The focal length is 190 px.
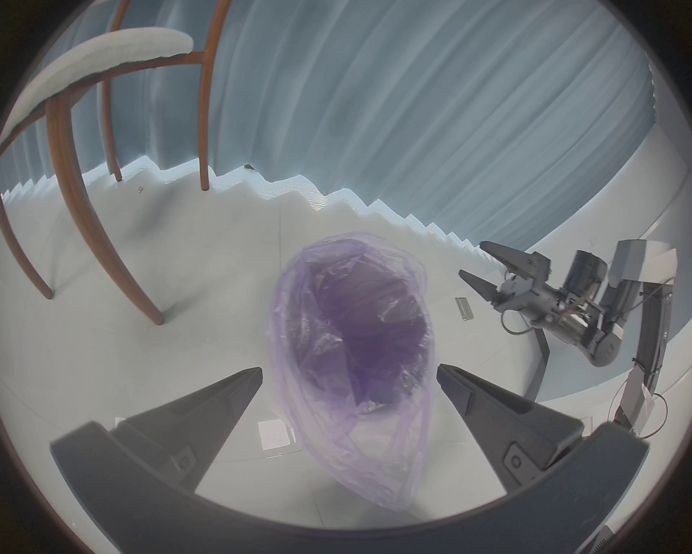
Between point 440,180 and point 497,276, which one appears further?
point 497,276

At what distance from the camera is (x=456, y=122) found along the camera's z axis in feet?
1.657

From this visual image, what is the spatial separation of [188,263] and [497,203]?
1.454 meters

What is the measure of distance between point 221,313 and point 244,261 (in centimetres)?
15.3

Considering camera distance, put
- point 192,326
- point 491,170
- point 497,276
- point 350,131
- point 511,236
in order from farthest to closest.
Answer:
1. point 497,276
2. point 511,236
3. point 491,170
4. point 350,131
5. point 192,326

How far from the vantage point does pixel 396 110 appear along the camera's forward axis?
19.56 inches

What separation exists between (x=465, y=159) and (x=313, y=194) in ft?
2.225

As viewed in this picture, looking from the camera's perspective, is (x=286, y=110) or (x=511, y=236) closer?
(x=286, y=110)

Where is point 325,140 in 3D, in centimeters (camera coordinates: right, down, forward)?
(-6.9, -47.7, 55.7)

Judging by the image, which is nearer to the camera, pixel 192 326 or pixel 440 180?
pixel 192 326

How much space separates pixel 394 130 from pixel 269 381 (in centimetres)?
85.8

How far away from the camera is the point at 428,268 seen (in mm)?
826

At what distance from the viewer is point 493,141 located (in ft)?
1.793

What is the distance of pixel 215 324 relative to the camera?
1.158ft

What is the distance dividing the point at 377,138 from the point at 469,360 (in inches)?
37.15

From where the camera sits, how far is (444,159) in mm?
627

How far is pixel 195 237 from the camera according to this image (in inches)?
16.55

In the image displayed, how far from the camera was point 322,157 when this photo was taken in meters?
0.604

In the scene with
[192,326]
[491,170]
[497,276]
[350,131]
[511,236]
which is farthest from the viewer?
[497,276]

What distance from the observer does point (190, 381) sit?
0.273 metres

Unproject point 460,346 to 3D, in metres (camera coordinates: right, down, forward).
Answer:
(0.469, 0.276, 0.664)

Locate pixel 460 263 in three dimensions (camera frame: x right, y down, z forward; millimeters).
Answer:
(702, -91, 1040)

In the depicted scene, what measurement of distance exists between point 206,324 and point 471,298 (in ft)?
3.733
